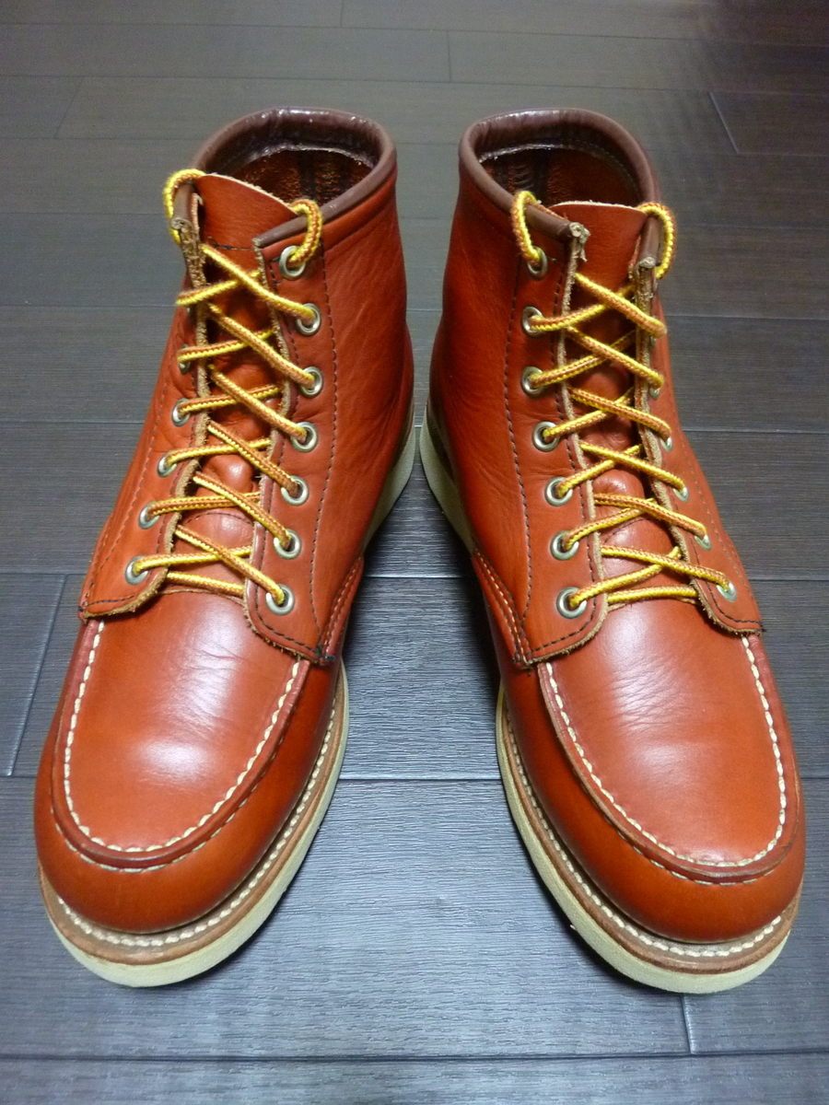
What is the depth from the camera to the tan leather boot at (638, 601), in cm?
30.3
